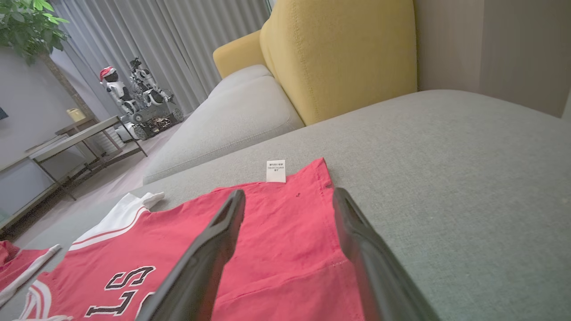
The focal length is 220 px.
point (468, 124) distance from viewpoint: 286mm.
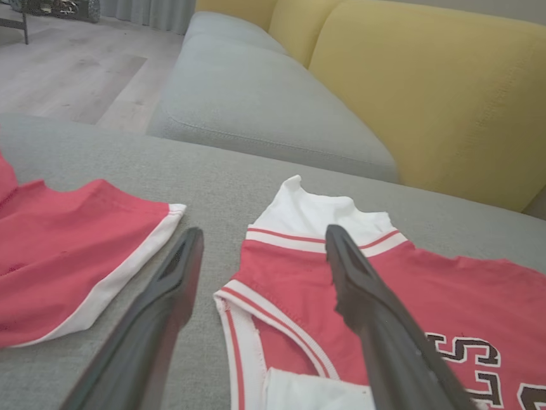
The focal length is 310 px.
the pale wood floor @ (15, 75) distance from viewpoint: 1314mm.
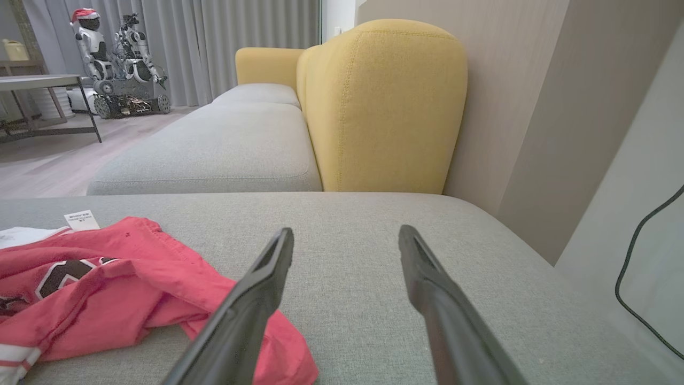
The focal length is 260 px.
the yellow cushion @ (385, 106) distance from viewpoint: 551mm.
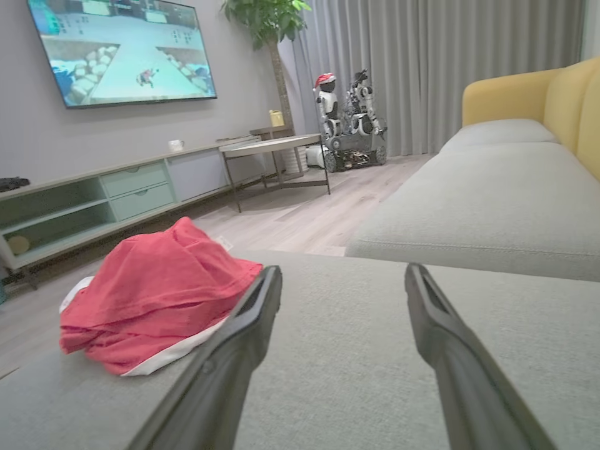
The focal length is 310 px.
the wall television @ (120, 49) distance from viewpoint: 2274mm.
